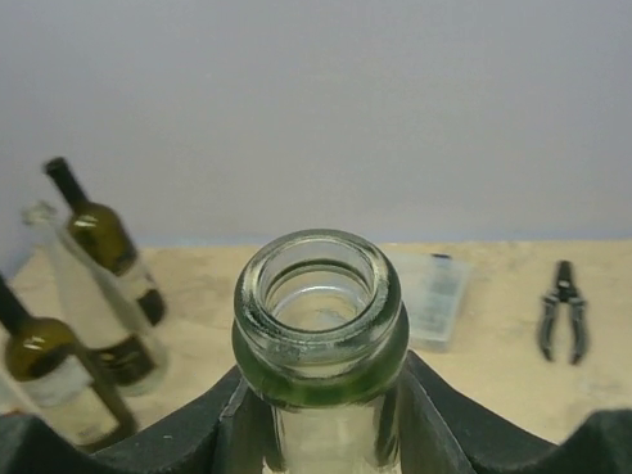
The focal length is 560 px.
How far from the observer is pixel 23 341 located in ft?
1.91

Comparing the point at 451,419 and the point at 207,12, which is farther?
the point at 207,12

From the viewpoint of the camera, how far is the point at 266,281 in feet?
0.33

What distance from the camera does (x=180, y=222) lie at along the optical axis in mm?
986

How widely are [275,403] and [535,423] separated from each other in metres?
0.61

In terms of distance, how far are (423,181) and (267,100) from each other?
0.25 m

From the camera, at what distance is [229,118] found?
0.82 m

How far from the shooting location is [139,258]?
2.676 ft

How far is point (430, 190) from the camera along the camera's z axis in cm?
82.6

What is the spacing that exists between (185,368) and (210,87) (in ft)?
1.30

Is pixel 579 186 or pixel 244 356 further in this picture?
pixel 579 186

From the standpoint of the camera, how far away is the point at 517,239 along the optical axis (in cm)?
84.4

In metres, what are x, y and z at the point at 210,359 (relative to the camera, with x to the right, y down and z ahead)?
(-0.147, 0.170, 0.794)

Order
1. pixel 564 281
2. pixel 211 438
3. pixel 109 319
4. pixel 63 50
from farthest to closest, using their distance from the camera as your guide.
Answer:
pixel 63 50
pixel 564 281
pixel 109 319
pixel 211 438

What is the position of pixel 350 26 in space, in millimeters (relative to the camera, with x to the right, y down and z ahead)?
(43, -266, 692)

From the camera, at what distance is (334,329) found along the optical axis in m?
0.09

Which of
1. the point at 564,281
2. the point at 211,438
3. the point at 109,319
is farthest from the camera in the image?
the point at 564,281

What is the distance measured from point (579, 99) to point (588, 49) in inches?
2.61

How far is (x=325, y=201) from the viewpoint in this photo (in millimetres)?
883

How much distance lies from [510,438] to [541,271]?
2.518ft

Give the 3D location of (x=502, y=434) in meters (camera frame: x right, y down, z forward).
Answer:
(0.027, 0.028, 0.080)

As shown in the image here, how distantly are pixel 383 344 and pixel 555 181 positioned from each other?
758 millimetres
